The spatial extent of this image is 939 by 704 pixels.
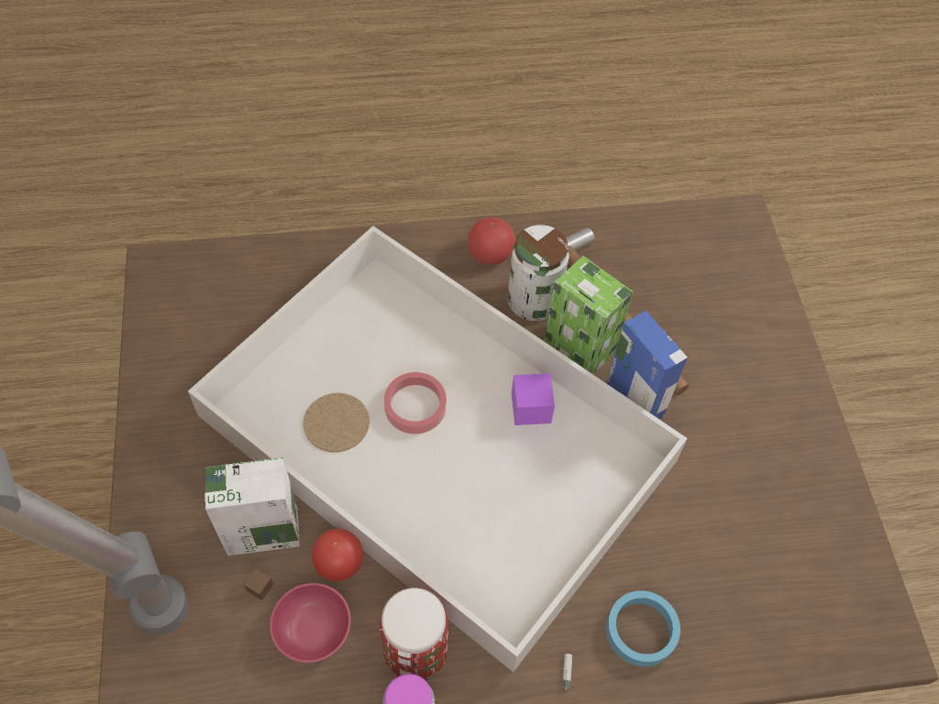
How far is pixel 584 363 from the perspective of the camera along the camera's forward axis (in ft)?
5.134

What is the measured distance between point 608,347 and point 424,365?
0.287 m

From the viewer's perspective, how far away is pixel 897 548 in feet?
7.261

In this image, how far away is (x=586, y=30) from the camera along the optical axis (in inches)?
120.87

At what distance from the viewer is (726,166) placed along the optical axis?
109.99 inches

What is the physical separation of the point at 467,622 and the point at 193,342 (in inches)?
24.83

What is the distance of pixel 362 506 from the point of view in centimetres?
145.1

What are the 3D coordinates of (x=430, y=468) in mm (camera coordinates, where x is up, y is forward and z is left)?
(-172, 1486, 57)

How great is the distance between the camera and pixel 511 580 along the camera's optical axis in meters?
1.399

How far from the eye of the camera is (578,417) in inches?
60.56

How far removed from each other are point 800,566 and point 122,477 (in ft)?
3.213

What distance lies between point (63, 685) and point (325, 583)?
0.932 m

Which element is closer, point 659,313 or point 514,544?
point 514,544

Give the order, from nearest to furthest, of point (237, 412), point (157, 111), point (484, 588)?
point (484, 588)
point (237, 412)
point (157, 111)

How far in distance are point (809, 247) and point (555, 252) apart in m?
1.369

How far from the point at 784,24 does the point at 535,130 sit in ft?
2.993

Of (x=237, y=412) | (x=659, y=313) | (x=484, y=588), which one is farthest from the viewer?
(x=659, y=313)

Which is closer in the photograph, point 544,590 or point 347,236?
point 544,590

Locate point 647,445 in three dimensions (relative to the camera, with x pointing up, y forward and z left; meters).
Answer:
(-0.139, 1.515, -0.267)

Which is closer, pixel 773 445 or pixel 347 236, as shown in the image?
pixel 773 445

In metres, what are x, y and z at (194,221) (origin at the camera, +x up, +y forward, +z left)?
(0.341, 2.638, 0.716)

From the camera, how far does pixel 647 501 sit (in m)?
1.471

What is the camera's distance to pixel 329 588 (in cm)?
135.7
